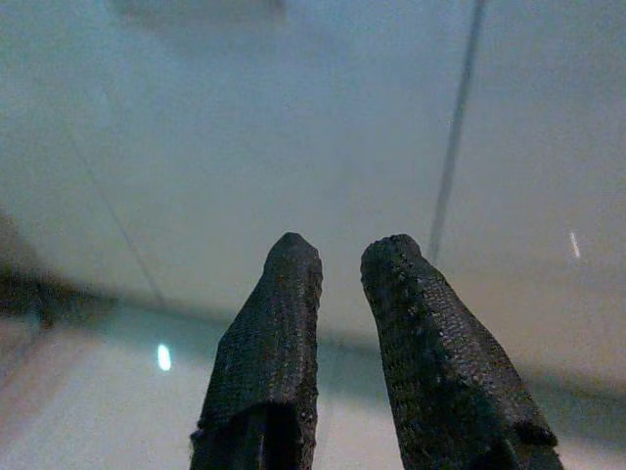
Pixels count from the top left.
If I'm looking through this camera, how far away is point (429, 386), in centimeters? approximately 6.2 centimeters
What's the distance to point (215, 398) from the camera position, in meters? approximately 0.061 meters
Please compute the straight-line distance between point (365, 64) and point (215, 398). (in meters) approximately 0.383 meters
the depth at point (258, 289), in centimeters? approximately 7.9 centimeters
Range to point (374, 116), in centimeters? approximately 42.5 centimeters
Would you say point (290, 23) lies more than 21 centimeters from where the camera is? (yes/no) yes
